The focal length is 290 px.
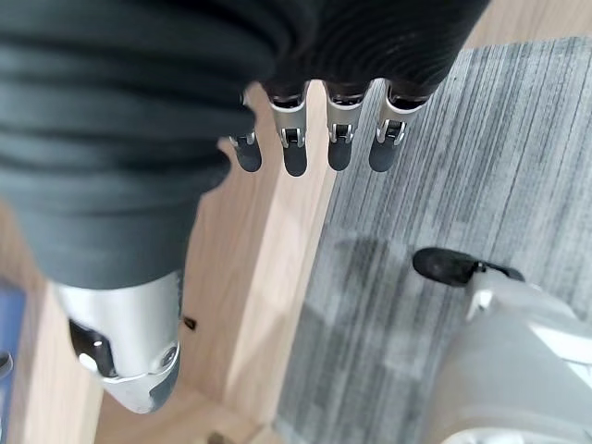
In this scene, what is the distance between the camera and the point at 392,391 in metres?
0.612

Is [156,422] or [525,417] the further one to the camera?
[156,422]

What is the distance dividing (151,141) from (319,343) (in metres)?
0.697

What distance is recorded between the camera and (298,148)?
163mm

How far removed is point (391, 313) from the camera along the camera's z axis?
621 millimetres

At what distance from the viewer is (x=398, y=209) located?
624mm

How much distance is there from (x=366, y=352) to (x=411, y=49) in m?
0.661

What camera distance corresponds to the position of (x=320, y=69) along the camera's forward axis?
0.246ft

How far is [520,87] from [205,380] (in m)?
0.908

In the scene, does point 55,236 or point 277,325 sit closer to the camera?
point 55,236

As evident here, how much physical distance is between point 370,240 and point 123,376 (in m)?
0.614

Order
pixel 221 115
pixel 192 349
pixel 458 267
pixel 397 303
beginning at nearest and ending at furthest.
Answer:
pixel 221 115 → pixel 458 267 → pixel 397 303 → pixel 192 349

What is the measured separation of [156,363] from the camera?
0.086m

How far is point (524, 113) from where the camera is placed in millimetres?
540

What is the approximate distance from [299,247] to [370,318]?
0.720ft

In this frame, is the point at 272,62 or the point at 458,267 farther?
the point at 458,267

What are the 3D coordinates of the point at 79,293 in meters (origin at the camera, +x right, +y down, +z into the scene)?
(-0.044, 0.013, 0.064)

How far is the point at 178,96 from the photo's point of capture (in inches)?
1.95

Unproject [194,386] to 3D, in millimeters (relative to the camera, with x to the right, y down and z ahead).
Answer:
(-212, 369, 721)

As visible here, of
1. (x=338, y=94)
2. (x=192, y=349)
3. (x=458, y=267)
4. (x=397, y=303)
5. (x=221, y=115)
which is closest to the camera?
(x=221, y=115)

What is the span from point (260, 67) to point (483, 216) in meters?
0.636

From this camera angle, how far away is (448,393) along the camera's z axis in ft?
0.687

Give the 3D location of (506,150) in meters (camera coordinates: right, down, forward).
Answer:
(0.423, -0.161, 0.549)
